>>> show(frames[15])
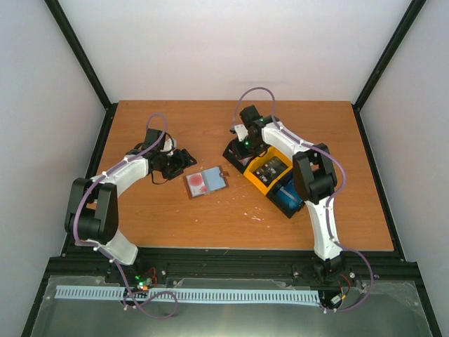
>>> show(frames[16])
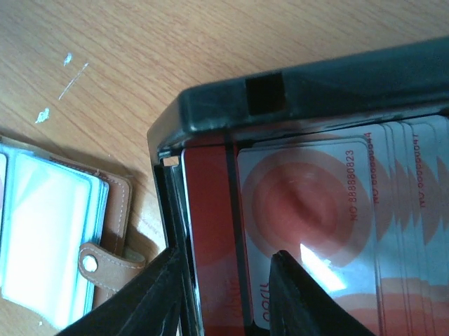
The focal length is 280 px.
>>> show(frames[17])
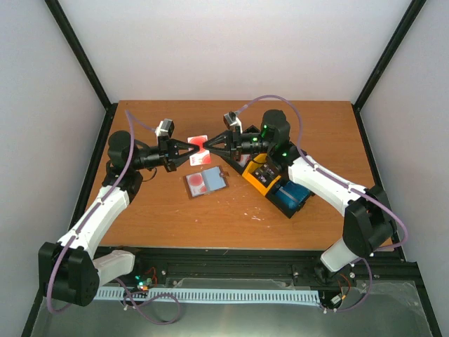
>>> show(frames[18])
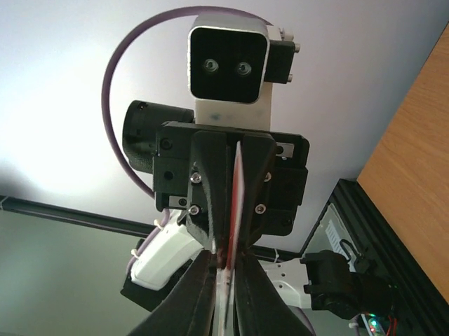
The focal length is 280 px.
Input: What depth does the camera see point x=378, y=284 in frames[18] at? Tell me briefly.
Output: Approximately 43.2 cm.
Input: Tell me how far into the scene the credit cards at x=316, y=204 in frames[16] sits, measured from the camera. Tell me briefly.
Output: Roughly 11.1 cm.
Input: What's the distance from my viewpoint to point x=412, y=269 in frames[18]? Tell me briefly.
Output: Around 41.4 cm.
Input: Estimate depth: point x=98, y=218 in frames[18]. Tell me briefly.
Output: Maybe 82.6 cm.
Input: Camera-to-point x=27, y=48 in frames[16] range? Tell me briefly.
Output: 16.5 cm from the camera.
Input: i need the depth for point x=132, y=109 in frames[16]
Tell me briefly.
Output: Close to 14.7 cm.
